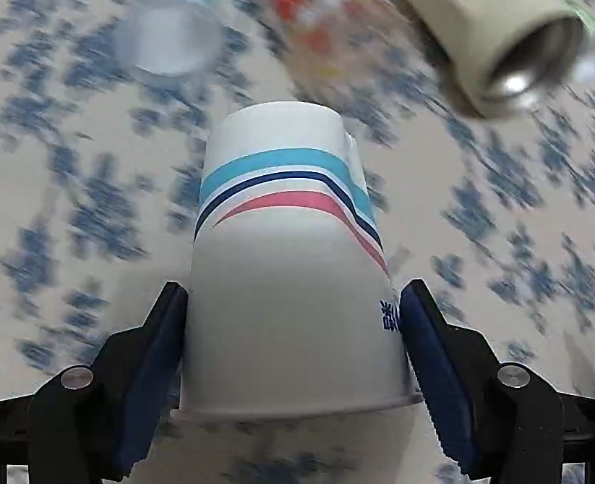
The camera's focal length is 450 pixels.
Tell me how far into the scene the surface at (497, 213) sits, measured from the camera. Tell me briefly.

Looks like 23.9 centimetres.

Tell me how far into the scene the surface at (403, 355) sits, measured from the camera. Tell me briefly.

Looks like 10.7 centimetres.

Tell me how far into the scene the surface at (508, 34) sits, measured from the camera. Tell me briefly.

Looks like 19.7 centimetres.

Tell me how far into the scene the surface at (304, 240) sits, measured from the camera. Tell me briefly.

Looks like 10.5 centimetres.

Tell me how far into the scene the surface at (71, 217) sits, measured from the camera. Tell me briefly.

Looks like 19.8 centimetres.

